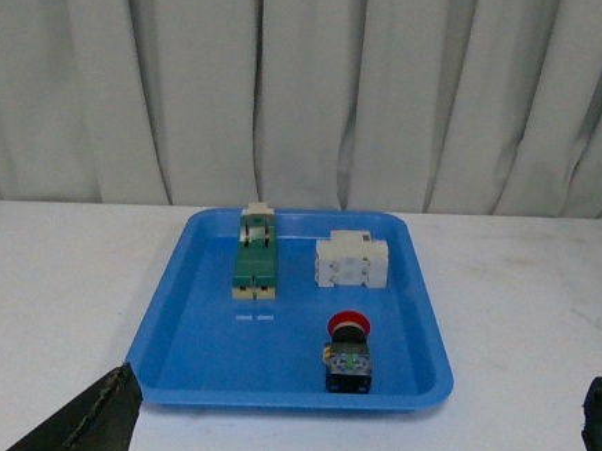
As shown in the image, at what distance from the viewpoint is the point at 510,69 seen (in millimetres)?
655

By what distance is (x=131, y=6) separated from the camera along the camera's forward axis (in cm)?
62.7

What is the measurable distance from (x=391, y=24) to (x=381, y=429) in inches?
16.92

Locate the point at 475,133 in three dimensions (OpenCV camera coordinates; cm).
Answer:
(21.6, -11.4, 68.7)

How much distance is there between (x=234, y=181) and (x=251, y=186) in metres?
0.025

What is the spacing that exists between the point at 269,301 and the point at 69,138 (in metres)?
0.360

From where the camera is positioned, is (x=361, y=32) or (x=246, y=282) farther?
(x=361, y=32)

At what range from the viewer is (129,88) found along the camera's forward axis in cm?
66.9

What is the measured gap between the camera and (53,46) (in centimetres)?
65.1

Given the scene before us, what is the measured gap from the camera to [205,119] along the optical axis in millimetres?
688

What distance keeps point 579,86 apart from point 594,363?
332 millimetres

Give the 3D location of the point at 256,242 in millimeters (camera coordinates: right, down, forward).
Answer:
(-49, 19, 604)

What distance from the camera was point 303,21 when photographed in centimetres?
62.8

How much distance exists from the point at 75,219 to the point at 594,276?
64.1 centimetres

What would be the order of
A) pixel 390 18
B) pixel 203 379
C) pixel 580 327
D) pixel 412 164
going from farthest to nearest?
1. pixel 412 164
2. pixel 390 18
3. pixel 580 327
4. pixel 203 379

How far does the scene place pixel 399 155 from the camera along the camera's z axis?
706 millimetres

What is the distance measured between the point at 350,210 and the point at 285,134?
0.124m

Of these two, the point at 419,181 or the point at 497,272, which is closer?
the point at 497,272

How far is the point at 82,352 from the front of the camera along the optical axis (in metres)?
0.494

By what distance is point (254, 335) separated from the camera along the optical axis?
0.516 meters

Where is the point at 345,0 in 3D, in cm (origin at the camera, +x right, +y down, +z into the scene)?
(4.8, -24.1, 60.2)

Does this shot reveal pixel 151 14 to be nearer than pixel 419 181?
Yes

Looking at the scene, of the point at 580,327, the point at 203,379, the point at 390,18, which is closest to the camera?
the point at 203,379
